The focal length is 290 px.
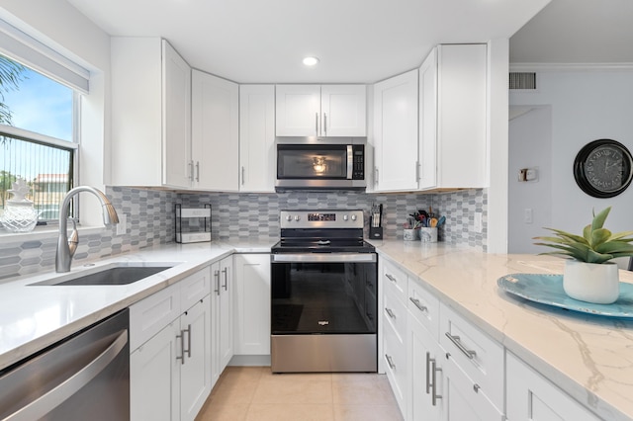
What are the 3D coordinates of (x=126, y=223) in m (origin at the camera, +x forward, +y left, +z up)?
(1.94, 1.28, -0.09)

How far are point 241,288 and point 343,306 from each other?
30.0 inches

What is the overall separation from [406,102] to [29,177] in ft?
7.65

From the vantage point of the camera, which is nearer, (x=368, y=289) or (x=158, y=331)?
(x=158, y=331)

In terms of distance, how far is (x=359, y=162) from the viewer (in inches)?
92.4

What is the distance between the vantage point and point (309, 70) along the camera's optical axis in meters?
2.19

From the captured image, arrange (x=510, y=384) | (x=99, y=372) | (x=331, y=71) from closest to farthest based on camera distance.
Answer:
(x=510, y=384) < (x=99, y=372) < (x=331, y=71)

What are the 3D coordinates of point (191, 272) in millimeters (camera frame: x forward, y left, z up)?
(1438, 622, -307)

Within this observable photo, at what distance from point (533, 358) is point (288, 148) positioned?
2042 mm

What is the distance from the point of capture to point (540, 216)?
2.69 m

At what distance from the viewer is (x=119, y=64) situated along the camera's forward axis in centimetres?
181

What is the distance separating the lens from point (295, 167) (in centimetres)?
234

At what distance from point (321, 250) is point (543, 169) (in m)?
2.19

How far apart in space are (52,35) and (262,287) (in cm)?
182

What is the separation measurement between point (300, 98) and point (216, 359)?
6.60 ft

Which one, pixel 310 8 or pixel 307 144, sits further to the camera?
pixel 307 144

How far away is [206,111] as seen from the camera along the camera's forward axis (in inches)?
87.7

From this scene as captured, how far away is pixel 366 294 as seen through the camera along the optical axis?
208 centimetres

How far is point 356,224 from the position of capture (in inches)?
101

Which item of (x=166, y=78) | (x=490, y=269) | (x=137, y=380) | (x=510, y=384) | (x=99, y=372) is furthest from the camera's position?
(x=166, y=78)

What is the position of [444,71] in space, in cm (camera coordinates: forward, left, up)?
(190, -84, 91)

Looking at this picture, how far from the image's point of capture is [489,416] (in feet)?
2.54
